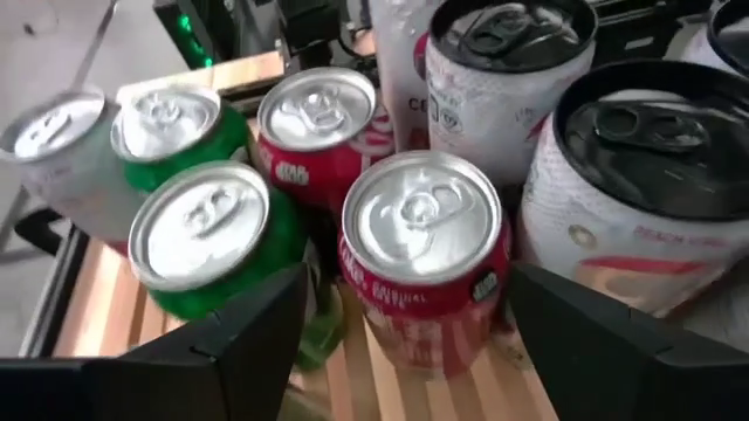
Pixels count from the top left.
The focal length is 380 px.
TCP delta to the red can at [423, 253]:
right: 0.003 m, up: 0.006 m, forward: 0.005 m
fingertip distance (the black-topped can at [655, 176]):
0.065 m
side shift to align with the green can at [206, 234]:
left: 0.072 m
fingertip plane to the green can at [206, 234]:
0.029 m
